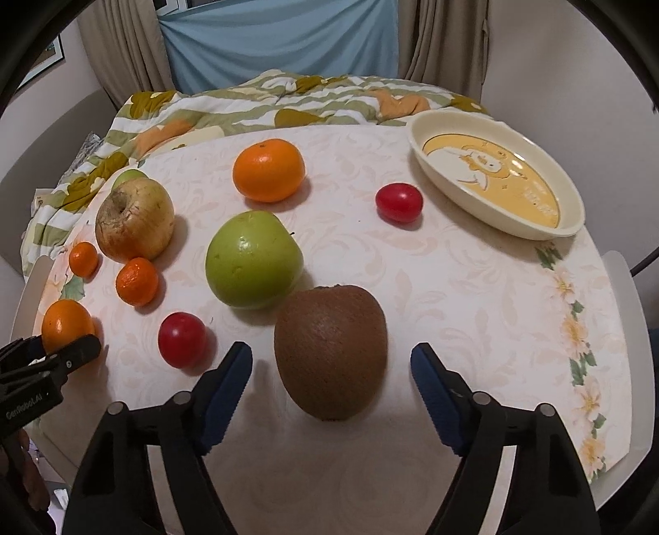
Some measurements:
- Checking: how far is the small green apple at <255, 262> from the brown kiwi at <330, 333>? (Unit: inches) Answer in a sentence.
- The small green apple at <255, 262> and the brown kiwi at <330, 333> sit about 1.9 in from each other.
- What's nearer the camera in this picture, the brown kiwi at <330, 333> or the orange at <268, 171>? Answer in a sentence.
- Out of the brown kiwi at <330, 333> and the orange at <268, 171>, closest to the camera is the brown kiwi.
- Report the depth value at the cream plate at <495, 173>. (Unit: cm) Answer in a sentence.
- Along the camera's viewing axis, the cream plate at <495, 173> is 20.5 cm out.
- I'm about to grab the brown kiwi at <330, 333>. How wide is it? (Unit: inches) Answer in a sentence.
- The real-world width of the brown kiwi at <330, 333> is close to 1.9 in.
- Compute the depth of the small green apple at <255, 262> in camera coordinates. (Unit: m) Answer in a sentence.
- Along the camera's viewing axis, the small green apple at <255, 262> is 0.115 m out.
